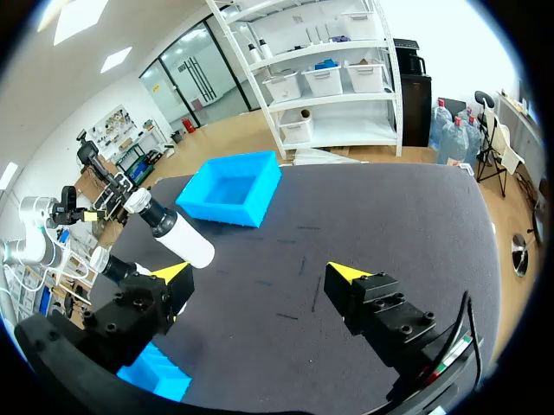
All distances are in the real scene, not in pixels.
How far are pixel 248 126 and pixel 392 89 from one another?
7.898 ft

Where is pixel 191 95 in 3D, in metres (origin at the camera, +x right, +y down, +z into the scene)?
(-1.760, -2.501, 3.478)

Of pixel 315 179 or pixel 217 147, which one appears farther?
pixel 217 147

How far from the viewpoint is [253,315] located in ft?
0.823

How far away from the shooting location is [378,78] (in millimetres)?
859

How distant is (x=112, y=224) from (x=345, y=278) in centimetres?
410.6

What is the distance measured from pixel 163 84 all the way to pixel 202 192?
4.653 metres

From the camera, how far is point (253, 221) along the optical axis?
35.2 centimetres

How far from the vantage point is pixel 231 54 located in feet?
8.258

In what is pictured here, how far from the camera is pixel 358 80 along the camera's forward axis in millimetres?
952

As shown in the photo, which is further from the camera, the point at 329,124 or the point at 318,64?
the point at 329,124

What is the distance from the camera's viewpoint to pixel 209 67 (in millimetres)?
2860

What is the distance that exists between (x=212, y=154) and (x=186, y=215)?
2.410 metres

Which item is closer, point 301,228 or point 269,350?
point 269,350

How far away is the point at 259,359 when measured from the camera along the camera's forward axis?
0.640 ft

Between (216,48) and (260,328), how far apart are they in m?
3.985

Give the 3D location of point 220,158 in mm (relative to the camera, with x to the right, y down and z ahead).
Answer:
(-131, -122, 489)

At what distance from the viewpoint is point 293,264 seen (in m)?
0.290

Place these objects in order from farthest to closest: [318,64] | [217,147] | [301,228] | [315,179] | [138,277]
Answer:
[217,147] > [318,64] > [315,179] > [301,228] > [138,277]

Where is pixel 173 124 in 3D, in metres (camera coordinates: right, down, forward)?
(-2.578, -2.143, 4.245)

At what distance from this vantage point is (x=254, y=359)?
0.197m

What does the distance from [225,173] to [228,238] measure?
0.216 m

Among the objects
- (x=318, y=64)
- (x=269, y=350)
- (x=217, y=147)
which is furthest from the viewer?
(x=217, y=147)
